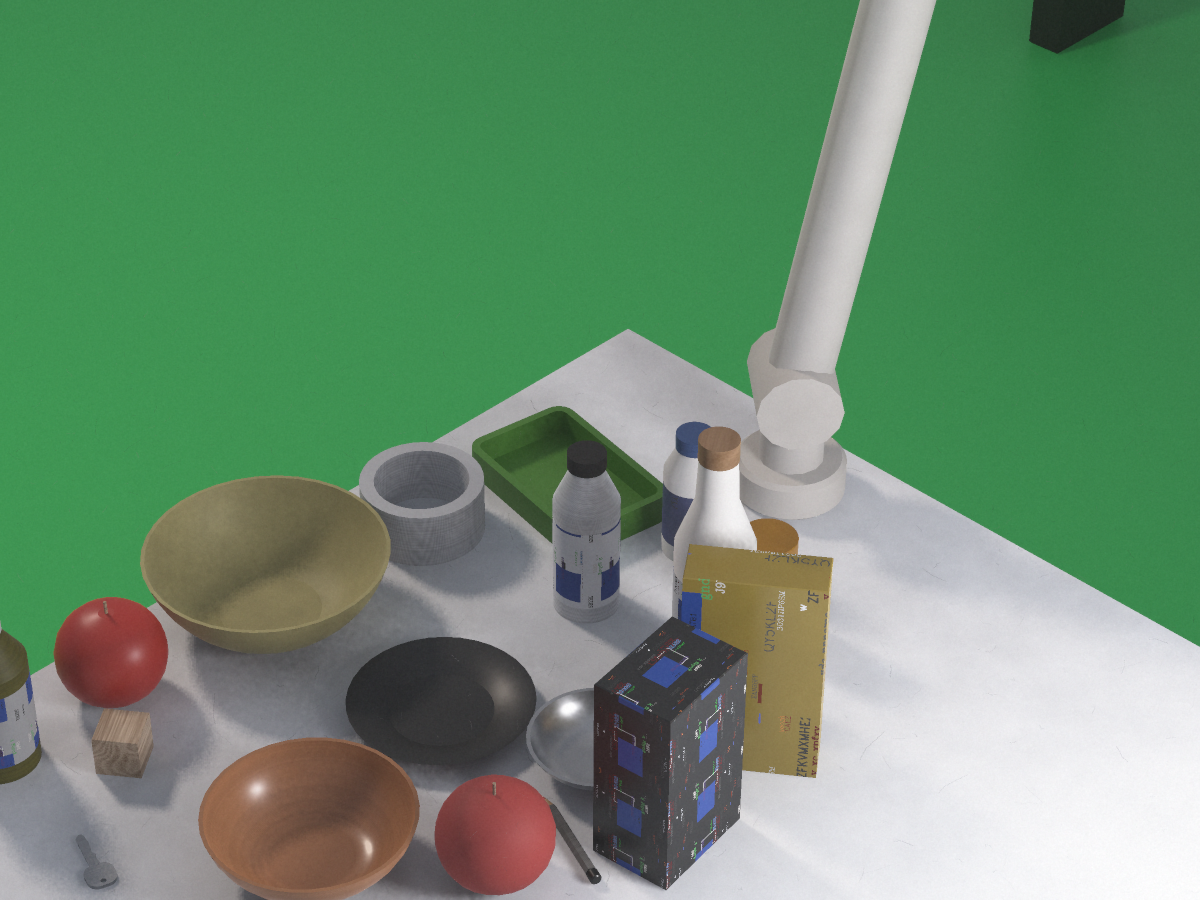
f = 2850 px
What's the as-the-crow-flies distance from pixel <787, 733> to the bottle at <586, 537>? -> About 23 centimetres apart.
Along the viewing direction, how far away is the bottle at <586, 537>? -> Somewhere near 215 centimetres.
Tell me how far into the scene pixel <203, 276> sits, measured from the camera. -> 409 centimetres from the camera.
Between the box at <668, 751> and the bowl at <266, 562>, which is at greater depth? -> The bowl is farther.
